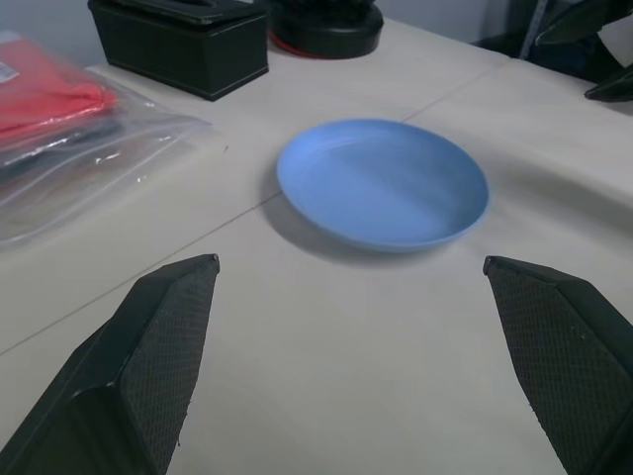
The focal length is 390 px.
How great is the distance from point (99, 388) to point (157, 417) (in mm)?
15

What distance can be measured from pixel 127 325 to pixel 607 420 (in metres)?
0.079

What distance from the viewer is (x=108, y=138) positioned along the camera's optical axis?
0.369 m

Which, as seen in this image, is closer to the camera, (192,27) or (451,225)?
(451,225)

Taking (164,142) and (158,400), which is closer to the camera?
(158,400)

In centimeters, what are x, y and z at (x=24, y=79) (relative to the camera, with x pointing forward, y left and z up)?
(38.3, 28.7, 15.6)

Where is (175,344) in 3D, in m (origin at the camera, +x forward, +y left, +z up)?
(0.074, 0.027, -0.020)

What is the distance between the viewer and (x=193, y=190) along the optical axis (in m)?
0.360

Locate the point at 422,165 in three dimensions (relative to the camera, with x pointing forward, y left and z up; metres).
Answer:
(0.395, -0.107, 0.073)

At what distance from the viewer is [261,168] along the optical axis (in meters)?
0.389

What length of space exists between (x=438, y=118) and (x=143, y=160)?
0.346m

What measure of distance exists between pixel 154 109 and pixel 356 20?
0.355 metres

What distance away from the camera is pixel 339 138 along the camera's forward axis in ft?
1.374

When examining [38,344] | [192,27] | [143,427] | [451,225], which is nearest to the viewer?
[143,427]

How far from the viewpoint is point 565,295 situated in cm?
7.1

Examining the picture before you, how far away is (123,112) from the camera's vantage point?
393 millimetres

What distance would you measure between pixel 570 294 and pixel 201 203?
317 mm

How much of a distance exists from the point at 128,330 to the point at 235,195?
301 mm

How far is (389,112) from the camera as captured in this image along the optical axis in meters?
0.494

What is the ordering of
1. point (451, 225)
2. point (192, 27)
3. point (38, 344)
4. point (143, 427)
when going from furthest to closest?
point (192, 27), point (451, 225), point (38, 344), point (143, 427)

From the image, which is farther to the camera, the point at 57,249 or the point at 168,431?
the point at 57,249

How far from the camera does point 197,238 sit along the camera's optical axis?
0.317m

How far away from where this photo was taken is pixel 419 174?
387 mm
